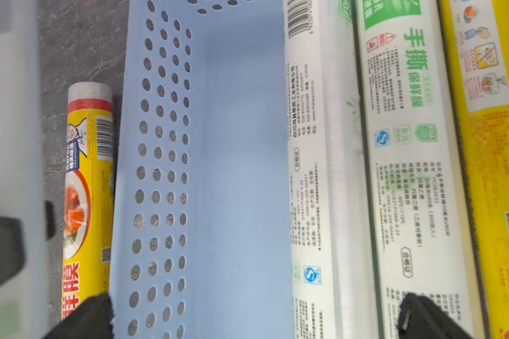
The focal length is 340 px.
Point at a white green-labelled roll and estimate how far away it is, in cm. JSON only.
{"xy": [335, 305], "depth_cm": 17.7}
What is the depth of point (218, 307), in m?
0.254
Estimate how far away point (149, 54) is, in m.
0.247
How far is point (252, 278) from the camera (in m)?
0.248
